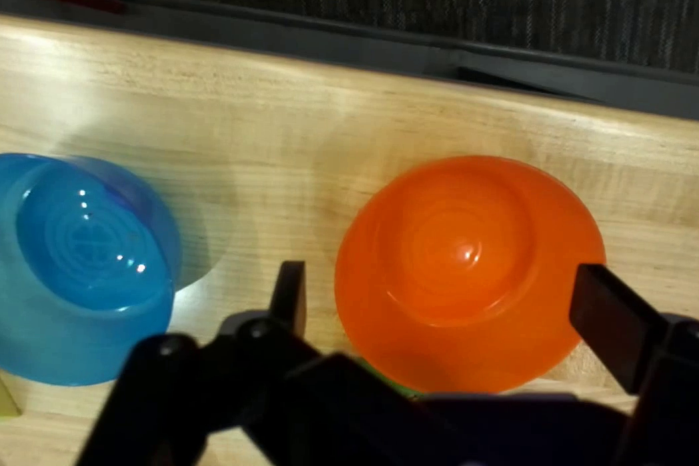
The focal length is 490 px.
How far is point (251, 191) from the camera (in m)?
0.255
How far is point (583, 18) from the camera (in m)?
1.106
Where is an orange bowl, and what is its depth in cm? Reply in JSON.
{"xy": [456, 253], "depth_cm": 26.3}
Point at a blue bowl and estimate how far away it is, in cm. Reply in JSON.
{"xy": [89, 239], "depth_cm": 26.5}
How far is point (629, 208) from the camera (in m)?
0.252
